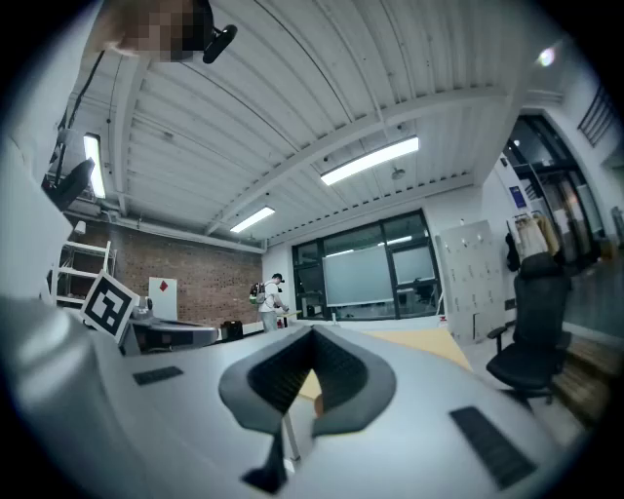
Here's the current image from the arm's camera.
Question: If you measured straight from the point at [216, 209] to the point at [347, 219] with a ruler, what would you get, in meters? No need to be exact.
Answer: 2.72m

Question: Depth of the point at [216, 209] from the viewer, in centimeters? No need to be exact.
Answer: 250cm

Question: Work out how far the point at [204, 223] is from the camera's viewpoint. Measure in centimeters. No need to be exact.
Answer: 291cm

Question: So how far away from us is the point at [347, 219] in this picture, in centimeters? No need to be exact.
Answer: 314cm

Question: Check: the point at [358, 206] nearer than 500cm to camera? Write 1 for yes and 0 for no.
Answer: 1

